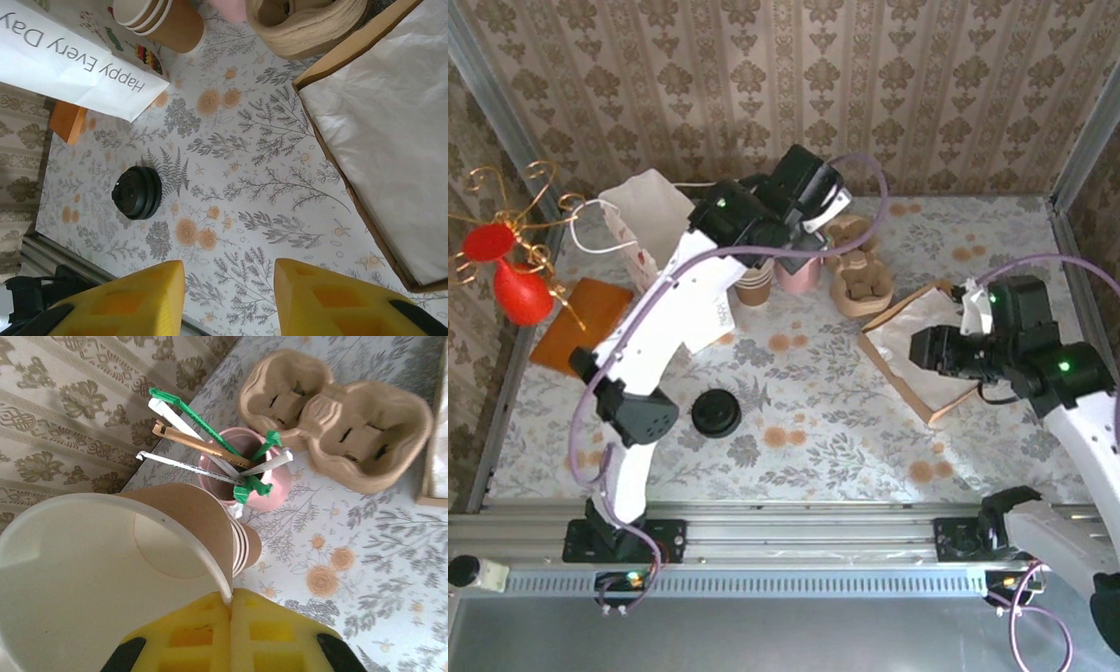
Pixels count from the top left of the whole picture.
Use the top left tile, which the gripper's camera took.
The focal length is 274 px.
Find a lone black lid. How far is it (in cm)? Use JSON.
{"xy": [136, 193], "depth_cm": 42.3}
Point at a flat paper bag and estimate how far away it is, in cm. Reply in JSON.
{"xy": [70, 59], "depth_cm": 35.2}
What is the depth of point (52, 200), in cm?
65.4
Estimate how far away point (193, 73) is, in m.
0.436
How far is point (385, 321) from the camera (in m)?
0.056
